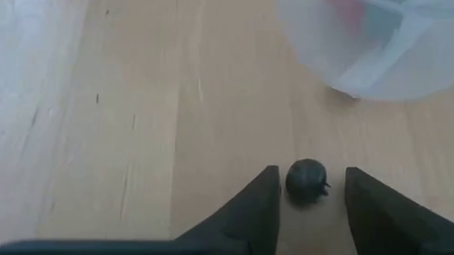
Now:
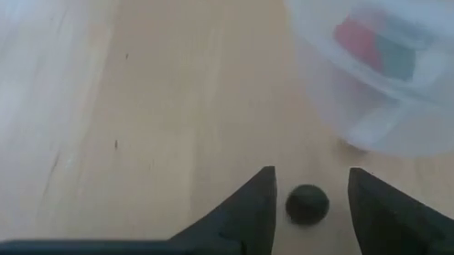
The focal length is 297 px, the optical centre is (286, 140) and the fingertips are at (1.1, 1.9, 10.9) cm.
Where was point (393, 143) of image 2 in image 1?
[383, 85]
